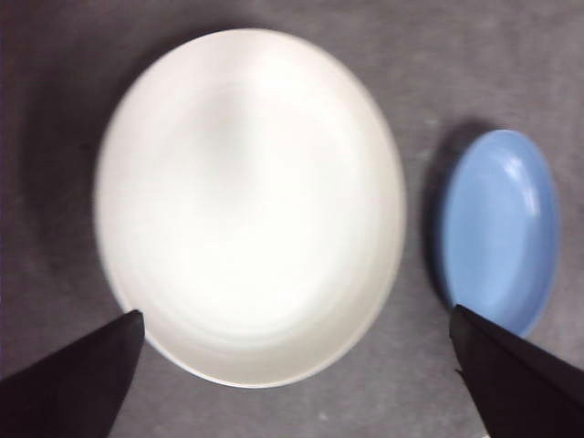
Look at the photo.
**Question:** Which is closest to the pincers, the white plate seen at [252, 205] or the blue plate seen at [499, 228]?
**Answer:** closer: the white plate

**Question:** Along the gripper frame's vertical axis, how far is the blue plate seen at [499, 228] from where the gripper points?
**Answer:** 8.2 cm down

